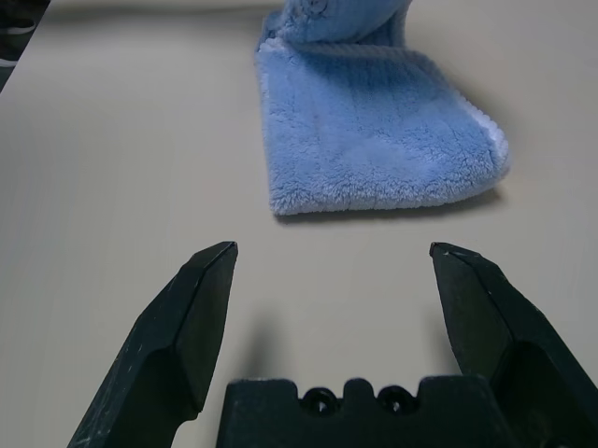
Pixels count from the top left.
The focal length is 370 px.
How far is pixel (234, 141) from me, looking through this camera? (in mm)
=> about 226 mm
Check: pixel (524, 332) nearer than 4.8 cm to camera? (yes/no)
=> no
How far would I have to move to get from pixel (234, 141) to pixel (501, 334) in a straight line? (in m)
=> about 0.183 m
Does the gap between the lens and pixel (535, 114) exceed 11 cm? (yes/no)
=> yes
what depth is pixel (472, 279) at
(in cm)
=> about 9.5 cm
